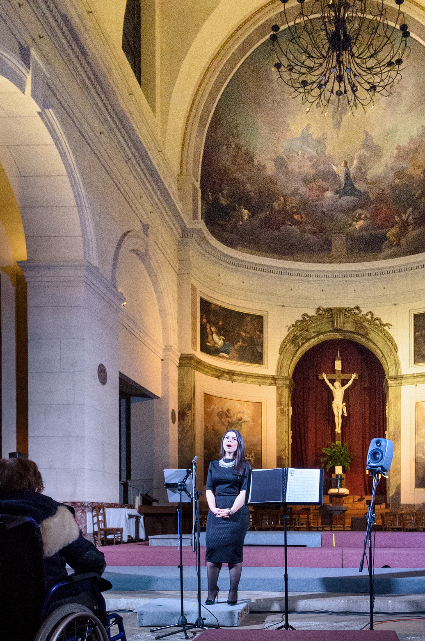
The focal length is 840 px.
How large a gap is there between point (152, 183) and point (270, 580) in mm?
9713

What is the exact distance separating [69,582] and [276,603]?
4.04 metres

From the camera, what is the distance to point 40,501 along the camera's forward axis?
3.55 metres

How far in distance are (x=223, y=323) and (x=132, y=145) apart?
786 centimetres

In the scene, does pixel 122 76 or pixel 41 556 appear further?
pixel 122 76

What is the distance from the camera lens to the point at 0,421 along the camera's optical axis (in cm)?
1235

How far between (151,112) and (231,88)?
15.4ft

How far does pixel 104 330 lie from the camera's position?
12902mm

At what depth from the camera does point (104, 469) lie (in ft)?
41.3

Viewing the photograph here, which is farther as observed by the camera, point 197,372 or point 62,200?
point 197,372

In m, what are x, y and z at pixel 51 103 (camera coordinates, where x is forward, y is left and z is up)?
(10.47, 2.02, 2.73)

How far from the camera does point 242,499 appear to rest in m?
6.42

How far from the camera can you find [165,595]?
792 centimetres

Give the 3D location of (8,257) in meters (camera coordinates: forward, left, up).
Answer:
(12.70, 3.10, 0.96)

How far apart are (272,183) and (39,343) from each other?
1200cm

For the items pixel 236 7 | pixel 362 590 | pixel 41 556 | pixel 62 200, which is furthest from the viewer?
pixel 236 7

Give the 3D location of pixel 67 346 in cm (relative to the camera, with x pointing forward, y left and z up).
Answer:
(1175, 203, -37)

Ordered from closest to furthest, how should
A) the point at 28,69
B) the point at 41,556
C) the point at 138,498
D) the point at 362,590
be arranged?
the point at 41,556 < the point at 362,590 < the point at 28,69 < the point at 138,498

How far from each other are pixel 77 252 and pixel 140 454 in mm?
7471

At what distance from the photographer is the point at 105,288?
42.0ft

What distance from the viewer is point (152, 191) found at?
16.4m

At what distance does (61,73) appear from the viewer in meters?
10.9

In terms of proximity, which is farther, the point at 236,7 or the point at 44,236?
the point at 236,7
